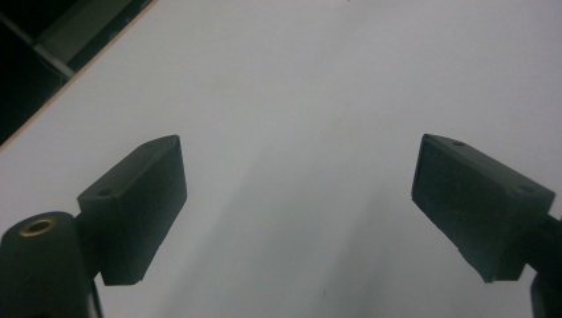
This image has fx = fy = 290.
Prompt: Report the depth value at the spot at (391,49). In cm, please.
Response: Looks like 21.6 centimetres.

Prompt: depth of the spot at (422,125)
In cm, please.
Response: Looks like 17.8 centimetres.

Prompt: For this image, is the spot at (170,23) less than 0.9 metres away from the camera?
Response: Yep

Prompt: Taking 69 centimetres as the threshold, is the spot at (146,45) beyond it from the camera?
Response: Nope

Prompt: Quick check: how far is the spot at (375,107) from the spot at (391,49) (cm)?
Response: Estimated: 5.5 centimetres.

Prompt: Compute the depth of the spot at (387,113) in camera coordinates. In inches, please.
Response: It's roughly 7.5 inches from the lens.

